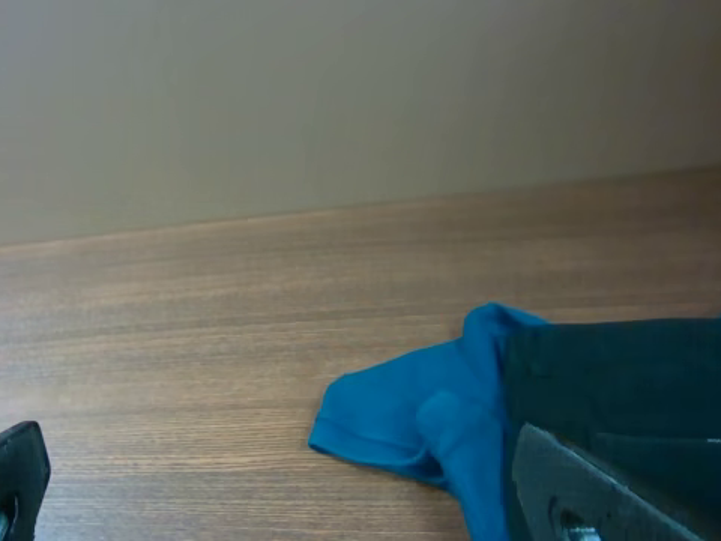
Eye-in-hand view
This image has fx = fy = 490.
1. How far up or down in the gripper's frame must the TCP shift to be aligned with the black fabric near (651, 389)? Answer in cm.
down 10.6 cm
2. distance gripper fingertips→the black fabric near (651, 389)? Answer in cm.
27.6 cm
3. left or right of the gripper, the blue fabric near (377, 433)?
right
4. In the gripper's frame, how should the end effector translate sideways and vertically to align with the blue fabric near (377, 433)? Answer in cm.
right 5.2 cm, then down 14.5 cm
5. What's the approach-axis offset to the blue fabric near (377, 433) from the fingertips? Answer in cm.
15.9 cm
